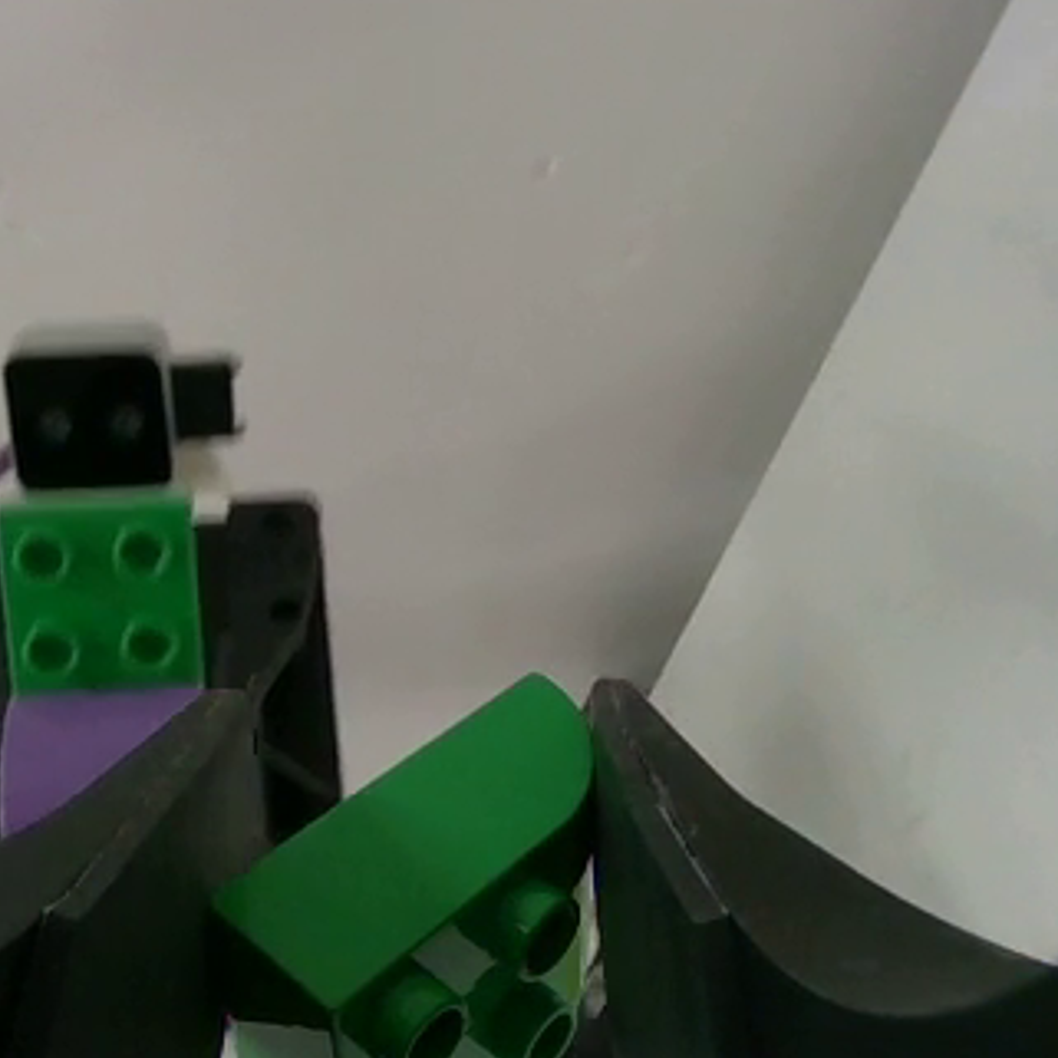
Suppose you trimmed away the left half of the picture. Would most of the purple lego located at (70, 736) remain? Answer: no
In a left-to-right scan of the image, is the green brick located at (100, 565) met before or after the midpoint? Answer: before
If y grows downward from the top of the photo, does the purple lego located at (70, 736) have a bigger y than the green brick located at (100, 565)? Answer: yes
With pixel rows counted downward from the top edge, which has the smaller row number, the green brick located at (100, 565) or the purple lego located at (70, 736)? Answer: the green brick
